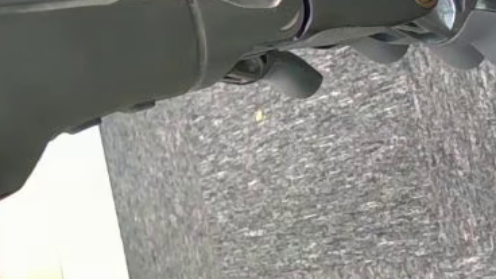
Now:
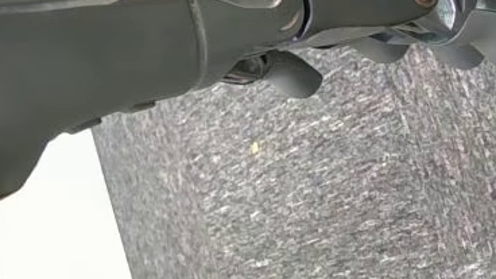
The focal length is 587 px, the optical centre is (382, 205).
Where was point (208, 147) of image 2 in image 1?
[210, 109]
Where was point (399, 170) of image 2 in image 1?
[406, 154]
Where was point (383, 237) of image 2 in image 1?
[383, 221]
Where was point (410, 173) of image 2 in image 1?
[417, 158]
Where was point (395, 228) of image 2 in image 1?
[396, 212]
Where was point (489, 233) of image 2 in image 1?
[493, 228]
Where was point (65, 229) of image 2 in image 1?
[55, 178]
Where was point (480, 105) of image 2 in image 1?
out of view
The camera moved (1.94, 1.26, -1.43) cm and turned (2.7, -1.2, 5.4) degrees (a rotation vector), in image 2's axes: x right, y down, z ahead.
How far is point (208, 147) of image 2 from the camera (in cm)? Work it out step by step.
Match in image 1: (210, 109)
Lens distortion: small
Corrected for the turn = (210, 109) rotated by (-2.7, 1.2, -5.4) degrees = (217, 153)
Parallax in x = 217 − 208 = 9 px, too small to triangulate
Depth by eye ≈ 99.5 cm
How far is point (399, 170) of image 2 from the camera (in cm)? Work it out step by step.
Match in image 1: (406, 154)
Lens distortion: small
Corrected for the turn = (406, 154) rotated by (-2.7, 1.2, -5.4) degrees = (415, 179)
Parallax in x = 415 − 399 = 16 px
Pixels from centre = 415 − 382 = 33 px
Depth = (focal length × move right − pixels from centre × move ahead) / parallax = (587 × 1.94 − 33 × (-1.43)) / 16 = (1138.78 − (-47.19)) / 16 = 1185.97 / 16 = 74.1 cm
